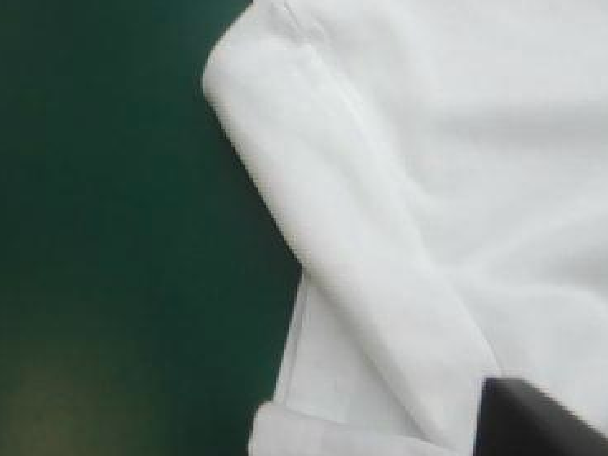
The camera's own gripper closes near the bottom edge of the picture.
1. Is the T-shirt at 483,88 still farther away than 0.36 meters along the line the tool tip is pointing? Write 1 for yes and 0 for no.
0
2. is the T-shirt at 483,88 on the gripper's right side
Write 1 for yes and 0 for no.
1
